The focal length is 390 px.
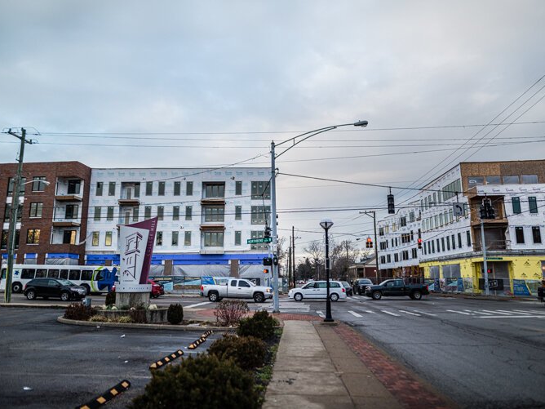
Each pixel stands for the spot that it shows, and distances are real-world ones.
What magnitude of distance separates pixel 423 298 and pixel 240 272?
72.3 ft

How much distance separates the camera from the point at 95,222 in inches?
2038

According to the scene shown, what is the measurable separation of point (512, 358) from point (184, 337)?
29.8 ft

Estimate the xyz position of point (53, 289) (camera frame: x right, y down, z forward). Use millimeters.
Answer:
(-16693, 6474, 30216)

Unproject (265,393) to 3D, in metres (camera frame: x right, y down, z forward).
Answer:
(-0.10, 2.78, 5.76)

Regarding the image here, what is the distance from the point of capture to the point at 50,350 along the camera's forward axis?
9.93 meters

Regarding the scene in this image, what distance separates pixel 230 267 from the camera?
49684 millimetres

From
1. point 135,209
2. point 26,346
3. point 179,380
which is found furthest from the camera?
point 135,209

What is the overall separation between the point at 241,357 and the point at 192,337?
6.13m

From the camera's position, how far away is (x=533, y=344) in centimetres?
1115

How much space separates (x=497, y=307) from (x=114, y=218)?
145ft

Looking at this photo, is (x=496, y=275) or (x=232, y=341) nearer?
(x=232, y=341)

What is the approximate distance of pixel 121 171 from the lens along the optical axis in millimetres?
52495

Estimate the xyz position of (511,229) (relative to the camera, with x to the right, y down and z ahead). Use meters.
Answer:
(26.29, 2.78, 42.46)

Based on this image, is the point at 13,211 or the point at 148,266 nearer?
the point at 148,266

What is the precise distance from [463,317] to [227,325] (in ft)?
40.1

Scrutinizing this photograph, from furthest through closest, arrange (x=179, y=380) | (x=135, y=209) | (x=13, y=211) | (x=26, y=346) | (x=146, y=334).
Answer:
(x=135, y=209)
(x=13, y=211)
(x=146, y=334)
(x=26, y=346)
(x=179, y=380)

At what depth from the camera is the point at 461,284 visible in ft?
148

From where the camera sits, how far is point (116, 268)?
3933 centimetres

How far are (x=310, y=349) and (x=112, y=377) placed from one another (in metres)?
4.60

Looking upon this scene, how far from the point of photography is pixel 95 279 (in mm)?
38493

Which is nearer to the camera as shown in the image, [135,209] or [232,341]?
[232,341]

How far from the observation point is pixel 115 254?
1994 inches
